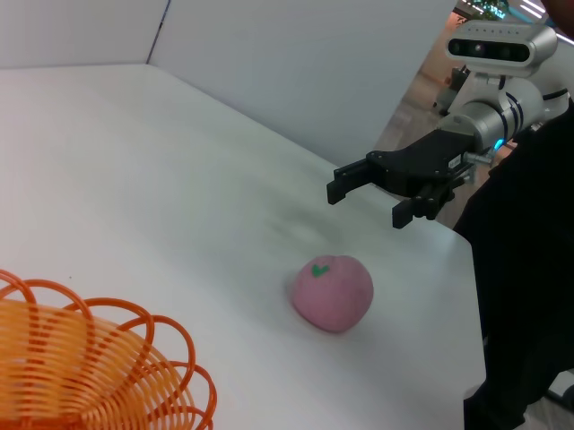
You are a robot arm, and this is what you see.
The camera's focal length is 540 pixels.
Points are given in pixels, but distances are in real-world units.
How far is the spot at x=47, y=60 from the spot at x=83, y=272?
~16.7 inches

How far is the spot at x=252, y=30 from the spot at x=438, y=28?
~11.6 inches

How far is the spot at x=52, y=17 from the spot at x=91, y=201?
~12.7 inches

